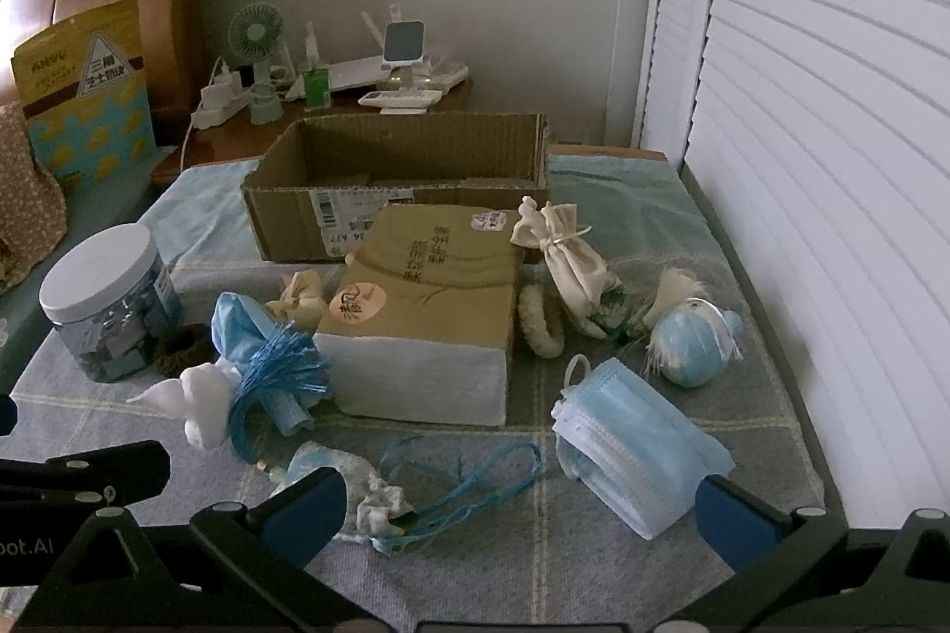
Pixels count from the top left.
Operator: If an object sitting exactly at the photo's centre swapped places with the white-lidded jar, which way would that object move, right or left?
Robot: left
Operator: Looking at a transparency of this image from the side where it reads correctly, is the white-lidded jar to the left or right?
Robot: left
